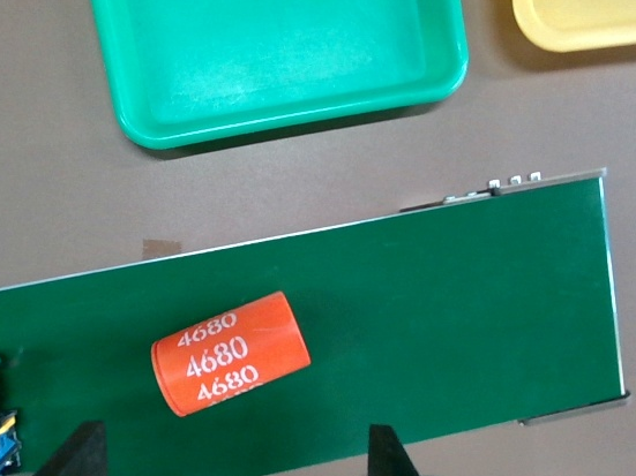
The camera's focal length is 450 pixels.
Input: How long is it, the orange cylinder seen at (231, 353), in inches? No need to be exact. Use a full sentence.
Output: The actual length of the orange cylinder seen at (231, 353) is close to 3 inches.
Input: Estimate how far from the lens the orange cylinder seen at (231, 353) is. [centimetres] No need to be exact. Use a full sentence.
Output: The distance from the camera to the orange cylinder seen at (231, 353) is 22 centimetres.
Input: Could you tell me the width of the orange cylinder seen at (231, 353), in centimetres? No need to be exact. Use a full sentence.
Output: The breadth of the orange cylinder seen at (231, 353) is about 4 centimetres.
